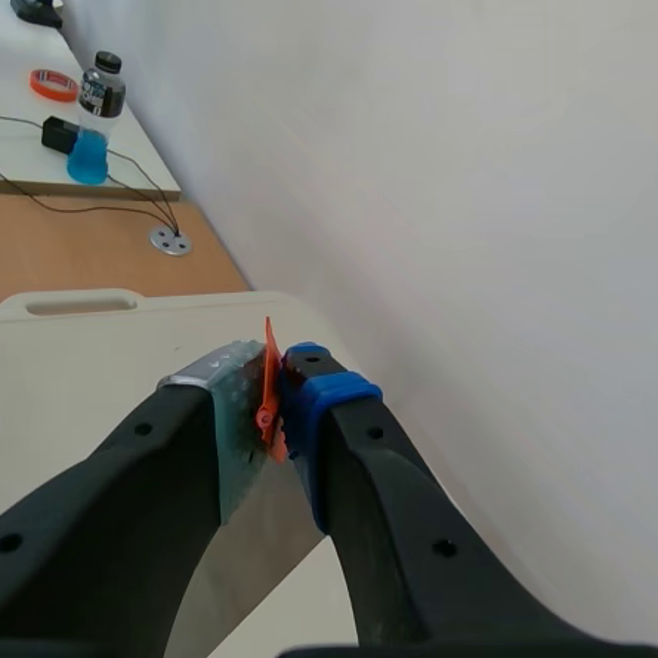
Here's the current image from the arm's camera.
Grasp planning: width of the blue liquid? Reply in plain English.
To fit around the blue liquid, the fingers should spread 62 mm.

I'd like the real length of the blue liquid, please. Reply in plain English.
The actual length of the blue liquid is close to 90 mm.

